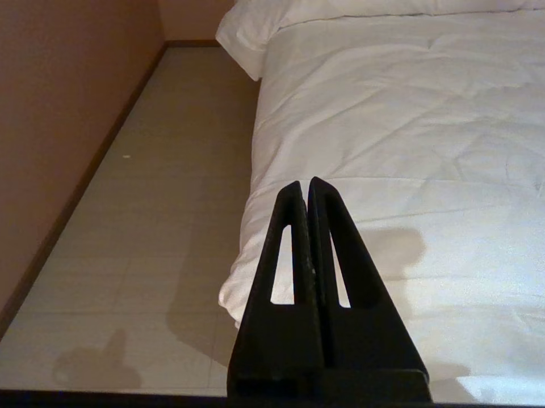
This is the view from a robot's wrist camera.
<question>Is point (184, 29) at less than 500 cm from the camera?</question>
<answer>Yes.</answer>
<question>For the log: distance between point (101, 190) and point (197, 114)? Give it in cm. No need to be exact. Leave out the unit.</question>
<answer>57</answer>
<question>Tell me which of point (101, 190) and point (160, 309) sits nearer to the lens.</question>
<answer>point (160, 309)</answer>
<question>What's the distance from my viewpoint to point (197, 114)? Give it in cm. No need to be exact. Leave out the unit.</question>
<answer>170</answer>
<question>Let me know the depth of point (158, 17). Give it in cm. No need to be exact. Leave out the unit.</question>
<answer>218</answer>
<question>For this image, determine the depth of point (185, 270). Give it in cm. No need to be exact. Leave out the unit.</question>
<answer>110</answer>
<question>What's the distance from my viewpoint to point (150, 40)? Give it in cm. No need to be exact. Leave out the unit.</question>
<answer>205</answer>
